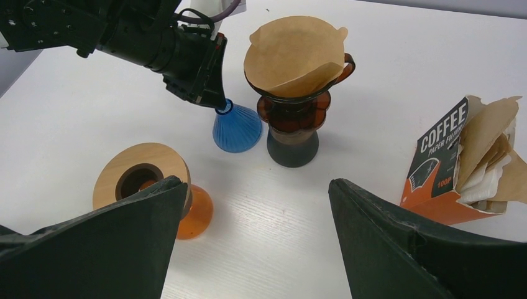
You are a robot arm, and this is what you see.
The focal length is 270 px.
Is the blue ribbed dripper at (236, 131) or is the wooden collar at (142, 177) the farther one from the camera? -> the blue ribbed dripper
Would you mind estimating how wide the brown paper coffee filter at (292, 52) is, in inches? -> 4.0 in
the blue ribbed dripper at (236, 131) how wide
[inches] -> 3.4 in
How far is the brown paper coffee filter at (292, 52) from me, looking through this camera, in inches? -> 12.6 in
